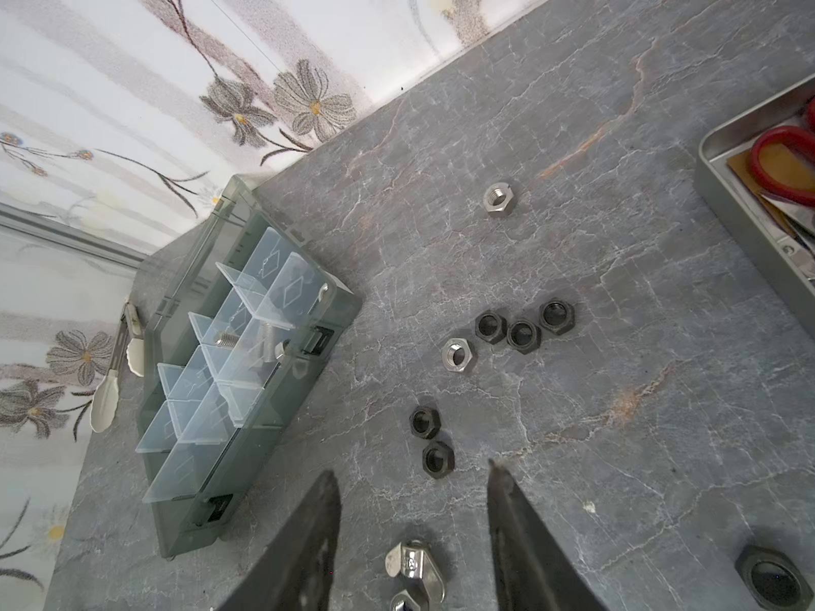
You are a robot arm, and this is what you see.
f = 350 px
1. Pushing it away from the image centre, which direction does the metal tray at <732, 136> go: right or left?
right
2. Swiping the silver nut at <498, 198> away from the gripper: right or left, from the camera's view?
right
